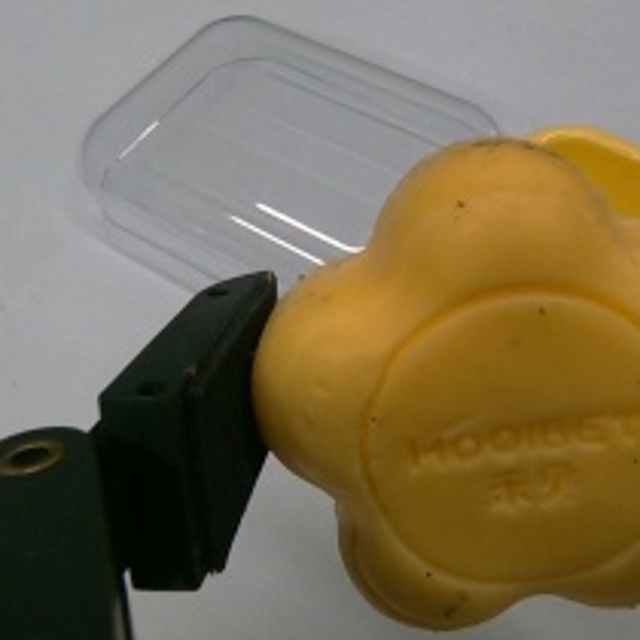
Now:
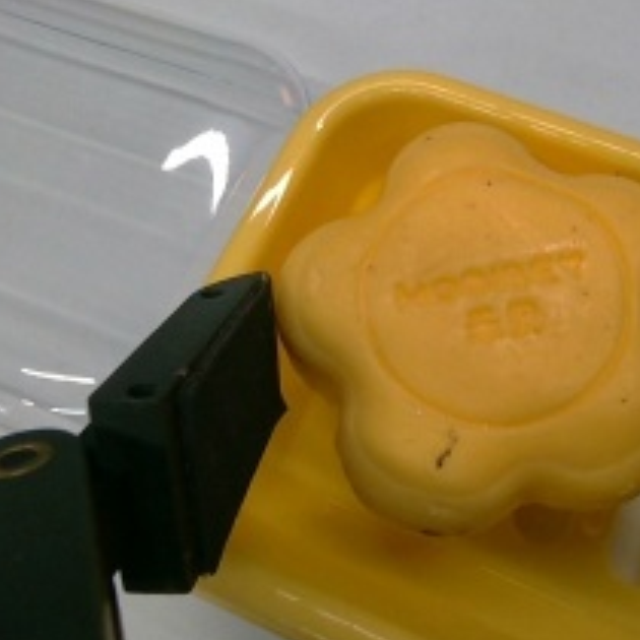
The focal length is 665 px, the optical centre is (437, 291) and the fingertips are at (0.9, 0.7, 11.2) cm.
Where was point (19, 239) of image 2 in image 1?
[294, 200]
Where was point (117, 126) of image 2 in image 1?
[365, 145]
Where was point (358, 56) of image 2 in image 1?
[541, 116]
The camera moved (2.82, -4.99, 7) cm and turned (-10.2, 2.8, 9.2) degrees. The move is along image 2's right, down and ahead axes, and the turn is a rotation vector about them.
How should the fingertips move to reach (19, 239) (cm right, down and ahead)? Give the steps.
Match in image 1: (294, 200)
Lens distortion: small
Without the rotation = (294, 200) rotated by (10.2, -2.8, -9.2) degrees = (230, 102)
Disparity in x = 230 - 19 = 211 px
Pixels from centre = 230 - 437 = -207 px
Depth = (focal length × move right - pixels from centre × move ahead) / disparity = (665 × 2.82 - (-207) × 7) / 211 = (1875.3 - (-1449)) / 211 = 3324.3 / 211 = 15.8 cm
Right of the camera = (x - centre x) × depth / focal length = (19 - 437) × 15.8 / 665 = -9.9 cm
Down from the camera = (y - centre y) × depth / focal length = (239 - 291) × 15.8 / 665 = -1.2 cm
Offset = (right, down, depth) - fingertips = (-9.9, -1.2, 15.8) - (0.9, 0.7, 11.2) = (-10.8, -1.9, 4.6) cm
If I closed now, would that point be between the fingertips? no
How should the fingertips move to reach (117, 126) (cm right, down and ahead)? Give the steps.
Match in image 1: (365, 145)
Lens distortion: small
Without the rotation = (365, 145) rotated by (10.2, -2.8, -9.2) degrees = (293, 31)
Disparity in x = 293 - 117 = 176 px
Pixels from centre = 293 - 437 = -144 px
Depth = (focal length × move right - pixels from centre × move ahead) / disparity = (665 × 2.82 - (-144) × 7) / 176 = (1875.3 - (-1008)) / 176 = 2883.3 / 176 = 16.4 cm
Right of the camera = (x - centre x) × depth / focal length = (117 - 437) × 16.4 / 665 = -7.9 cm
Down from the camera = (y - centre y) × depth / focal length = (126 - 291) × 16.4 / 665 = -4.1 cm
Offset = (right, down, depth) - fingertips = (-7.9, -4.1, 16.4) - (0.9, 0.7, 11.2) = (-8.8, -4.8, 5.2) cm
If I closed now, would that point be between the fingertips? no
